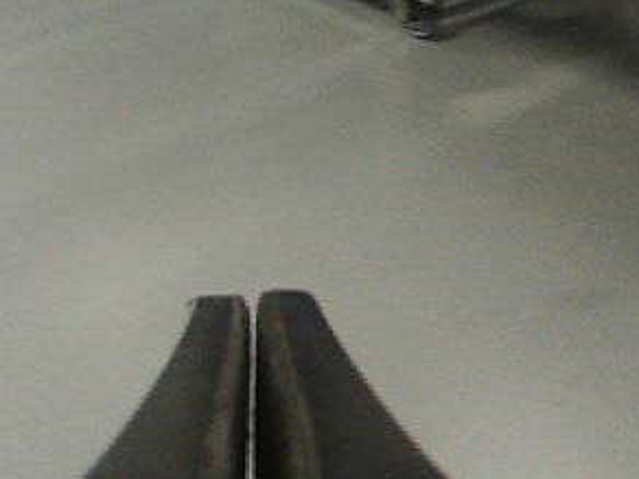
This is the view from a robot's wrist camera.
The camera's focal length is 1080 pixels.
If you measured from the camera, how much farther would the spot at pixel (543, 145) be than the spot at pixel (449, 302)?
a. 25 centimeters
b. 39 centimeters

b

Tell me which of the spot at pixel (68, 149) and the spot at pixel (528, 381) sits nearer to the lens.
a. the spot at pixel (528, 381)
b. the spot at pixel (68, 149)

a

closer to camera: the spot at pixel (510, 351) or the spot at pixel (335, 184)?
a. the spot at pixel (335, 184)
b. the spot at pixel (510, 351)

b

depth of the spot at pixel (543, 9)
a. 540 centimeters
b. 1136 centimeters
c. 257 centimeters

c

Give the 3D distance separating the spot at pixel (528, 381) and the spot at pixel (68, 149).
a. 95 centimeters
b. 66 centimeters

a

